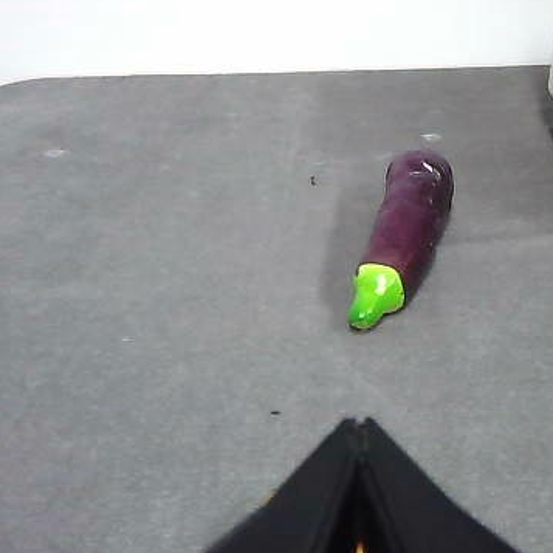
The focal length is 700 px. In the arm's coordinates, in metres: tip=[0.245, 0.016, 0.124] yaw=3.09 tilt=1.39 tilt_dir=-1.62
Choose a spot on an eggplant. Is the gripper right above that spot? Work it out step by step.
Eggplant: at (415, 206)
Going straight down, the gripper lands: below the picture
Error right in the picture ≈ 0.031 m
Error up in the picture ≈ 0.281 m
Picture right, in the arm's axes = (cos(yaw), sin(yaw)) = (cos(3.09), sin(3.09)) = (-0.999, 0.052)
Picture up, in the arm's axes = (-sin(yaw), cos(yaw)) = (-0.052, -0.999)
Move = error right × picture right + error up × picture up = 0.031 × (-0.999, 0.052) + 0.281 × (-0.052, -0.999) = (-0.046, -0.279) m
Target = tip + move = (0.245, 0.016) + (-0.046, -0.279) = (0.199, -0.263) m
Length of the move = √((-0.046)² + (-0.279)²) = 0.283 m
Lined up (within 0.02 m)? 0.283 ≥ 0.02, so no
